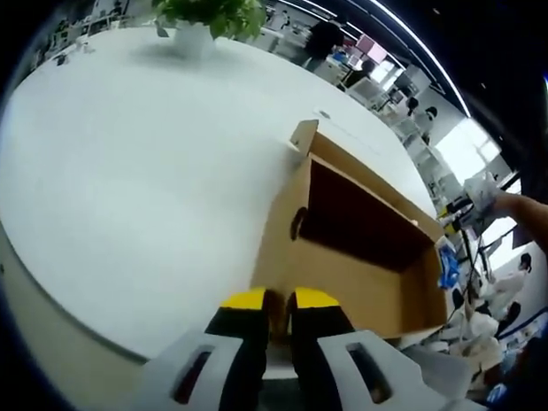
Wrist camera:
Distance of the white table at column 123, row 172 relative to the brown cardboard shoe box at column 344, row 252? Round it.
12 inches
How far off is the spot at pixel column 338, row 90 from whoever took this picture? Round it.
34 inches
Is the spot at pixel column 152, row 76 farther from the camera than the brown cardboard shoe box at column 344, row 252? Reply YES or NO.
YES
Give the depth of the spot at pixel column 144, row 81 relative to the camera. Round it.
10 inches
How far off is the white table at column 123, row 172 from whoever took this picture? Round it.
7 inches
